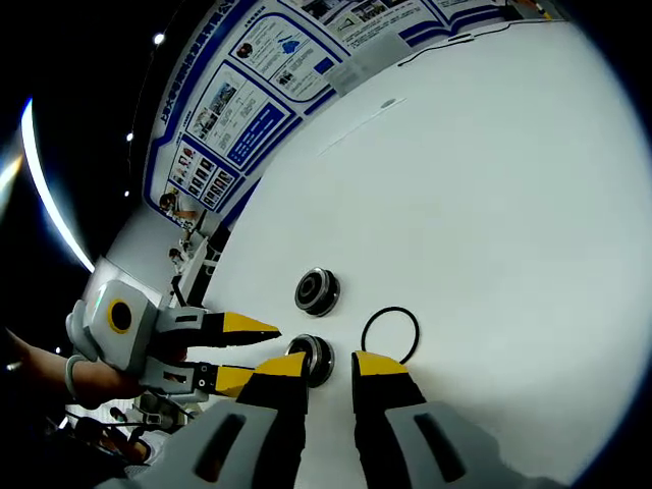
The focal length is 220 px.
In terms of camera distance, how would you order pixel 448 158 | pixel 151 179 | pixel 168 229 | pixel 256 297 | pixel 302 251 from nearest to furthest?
1. pixel 448 158
2. pixel 302 251
3. pixel 256 297
4. pixel 151 179
5. pixel 168 229

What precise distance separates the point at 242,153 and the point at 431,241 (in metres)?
2.79

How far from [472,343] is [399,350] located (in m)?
0.05

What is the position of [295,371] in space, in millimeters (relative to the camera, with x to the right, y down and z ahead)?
(-15, 51, 82)

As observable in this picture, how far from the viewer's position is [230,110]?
1863mm

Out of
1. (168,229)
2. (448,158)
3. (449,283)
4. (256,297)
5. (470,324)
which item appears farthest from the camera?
(168,229)

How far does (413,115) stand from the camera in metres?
0.27

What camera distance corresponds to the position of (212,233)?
2181 millimetres

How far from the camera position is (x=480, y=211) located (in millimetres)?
127

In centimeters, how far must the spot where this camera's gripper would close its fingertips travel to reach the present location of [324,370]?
3.4

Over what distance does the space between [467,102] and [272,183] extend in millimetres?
629

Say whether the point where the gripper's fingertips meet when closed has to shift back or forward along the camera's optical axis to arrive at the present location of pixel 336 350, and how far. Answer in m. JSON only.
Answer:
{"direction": "forward", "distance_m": 0.032}

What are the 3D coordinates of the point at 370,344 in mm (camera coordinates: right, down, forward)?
(28, 66, 140)

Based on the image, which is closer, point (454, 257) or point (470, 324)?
point (470, 324)

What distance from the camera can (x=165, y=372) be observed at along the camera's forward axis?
117 millimetres

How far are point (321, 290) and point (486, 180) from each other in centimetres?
16.7

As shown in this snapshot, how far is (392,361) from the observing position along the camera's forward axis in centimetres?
10.0

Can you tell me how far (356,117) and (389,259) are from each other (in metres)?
0.45

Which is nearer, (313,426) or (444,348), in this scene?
(444,348)

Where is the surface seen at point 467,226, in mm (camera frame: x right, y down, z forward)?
(97, -18, 130)

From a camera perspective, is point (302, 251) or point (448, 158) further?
point (302, 251)

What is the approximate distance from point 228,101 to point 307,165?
2185mm

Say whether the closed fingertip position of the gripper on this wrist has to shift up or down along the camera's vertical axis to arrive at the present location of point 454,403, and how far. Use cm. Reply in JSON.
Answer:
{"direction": "down", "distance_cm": 1.9}

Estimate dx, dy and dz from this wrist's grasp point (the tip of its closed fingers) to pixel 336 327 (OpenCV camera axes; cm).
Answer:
(0.2, 0.1, 4.6)

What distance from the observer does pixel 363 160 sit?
11.89 inches

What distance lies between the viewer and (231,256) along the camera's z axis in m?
0.57

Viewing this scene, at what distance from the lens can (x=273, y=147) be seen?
89.98 inches
